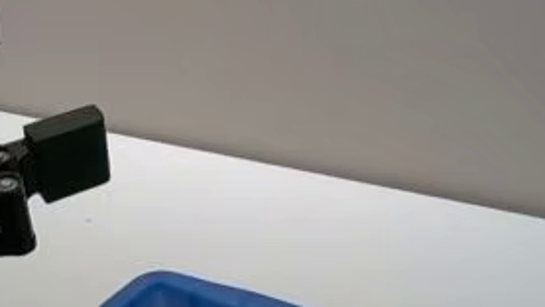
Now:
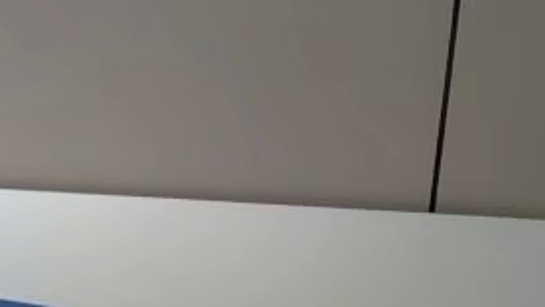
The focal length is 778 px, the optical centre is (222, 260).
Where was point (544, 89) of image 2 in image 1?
out of view
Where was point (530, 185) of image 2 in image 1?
out of view
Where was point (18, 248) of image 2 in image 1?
[405, 261]
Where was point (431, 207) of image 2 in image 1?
out of view
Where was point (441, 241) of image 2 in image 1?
out of view
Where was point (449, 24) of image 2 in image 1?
out of view
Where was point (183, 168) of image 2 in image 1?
out of view
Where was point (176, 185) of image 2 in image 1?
out of view
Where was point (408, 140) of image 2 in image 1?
out of view
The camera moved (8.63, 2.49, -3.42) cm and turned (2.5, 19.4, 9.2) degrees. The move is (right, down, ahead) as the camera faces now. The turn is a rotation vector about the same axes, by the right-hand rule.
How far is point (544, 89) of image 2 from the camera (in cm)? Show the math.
Same point in image 1: out of view, so can't triangulate
Depth by eye ≈ 51.8 cm
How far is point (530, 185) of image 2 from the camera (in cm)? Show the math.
Same point in image 1: out of view, so can't triangulate
Depth by eye ≈ 55.5 cm
